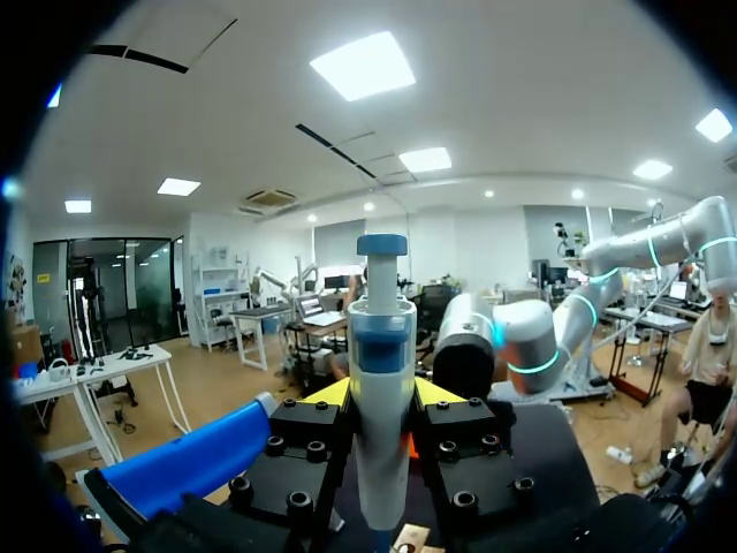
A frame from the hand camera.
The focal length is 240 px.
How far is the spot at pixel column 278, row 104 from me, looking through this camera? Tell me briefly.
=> Maybe 1.46 m.
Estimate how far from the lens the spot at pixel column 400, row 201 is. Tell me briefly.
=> 4.49 m.
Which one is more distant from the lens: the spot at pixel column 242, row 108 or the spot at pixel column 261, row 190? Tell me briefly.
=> Farther: the spot at pixel column 261, row 190
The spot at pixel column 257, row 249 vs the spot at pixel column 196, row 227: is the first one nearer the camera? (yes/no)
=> no
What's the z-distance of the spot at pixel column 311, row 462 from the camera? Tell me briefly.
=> It's roughly 0.07 m from the lens.
